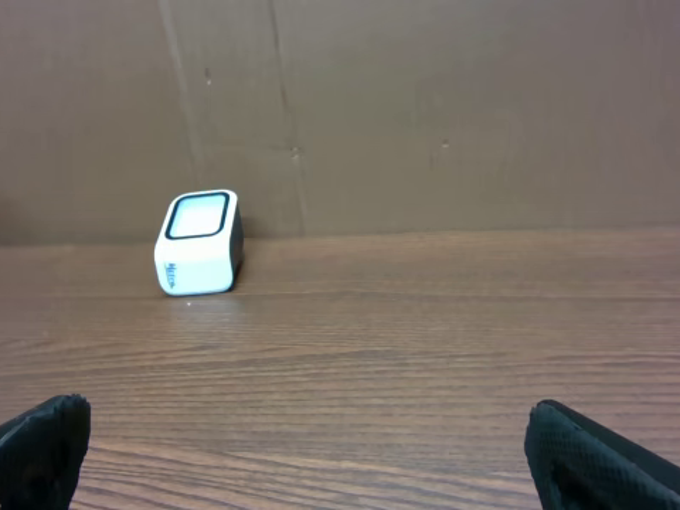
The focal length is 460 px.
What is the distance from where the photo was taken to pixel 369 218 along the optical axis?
2.033ft

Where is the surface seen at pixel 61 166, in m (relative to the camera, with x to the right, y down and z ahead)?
(-0.424, -0.135, 0.668)

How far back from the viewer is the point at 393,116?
55.7 centimetres

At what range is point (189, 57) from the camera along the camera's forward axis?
56.7cm

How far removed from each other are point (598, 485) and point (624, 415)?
293 millimetres

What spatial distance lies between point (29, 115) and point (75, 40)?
0.479 ft

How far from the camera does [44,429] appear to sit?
7.7 centimetres

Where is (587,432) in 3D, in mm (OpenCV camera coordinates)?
(41, 30, 79)

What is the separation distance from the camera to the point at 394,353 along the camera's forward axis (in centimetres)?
39.9

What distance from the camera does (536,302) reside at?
17.62 inches

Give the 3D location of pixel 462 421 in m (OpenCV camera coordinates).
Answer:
(0.085, 0.116, 0.325)

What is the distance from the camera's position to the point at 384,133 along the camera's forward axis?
0.568m

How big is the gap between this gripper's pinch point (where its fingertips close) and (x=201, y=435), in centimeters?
27.5

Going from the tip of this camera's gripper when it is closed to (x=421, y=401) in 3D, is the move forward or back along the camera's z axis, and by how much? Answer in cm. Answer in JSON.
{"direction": "forward", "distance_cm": 25.0}

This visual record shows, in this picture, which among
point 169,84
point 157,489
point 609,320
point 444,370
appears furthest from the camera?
point 169,84

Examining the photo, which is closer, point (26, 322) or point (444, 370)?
point (444, 370)

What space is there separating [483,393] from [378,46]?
1.279ft

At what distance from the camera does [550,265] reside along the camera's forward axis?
1.658 feet

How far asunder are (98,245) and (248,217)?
0.259 meters

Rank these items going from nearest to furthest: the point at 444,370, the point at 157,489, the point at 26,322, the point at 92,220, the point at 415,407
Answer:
the point at 157,489 < the point at 415,407 < the point at 444,370 < the point at 26,322 < the point at 92,220

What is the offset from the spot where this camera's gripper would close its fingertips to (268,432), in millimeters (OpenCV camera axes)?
(-46, 94, 236)

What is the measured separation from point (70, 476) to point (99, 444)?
29.5 cm

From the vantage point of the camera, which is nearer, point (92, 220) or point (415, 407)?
point (415, 407)

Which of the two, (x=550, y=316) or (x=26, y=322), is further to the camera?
(x=26, y=322)

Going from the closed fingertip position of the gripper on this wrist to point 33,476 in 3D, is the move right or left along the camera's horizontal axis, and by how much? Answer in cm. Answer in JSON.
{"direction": "left", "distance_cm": 4.6}

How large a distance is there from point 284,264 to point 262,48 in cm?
26.3

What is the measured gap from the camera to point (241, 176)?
0.625m
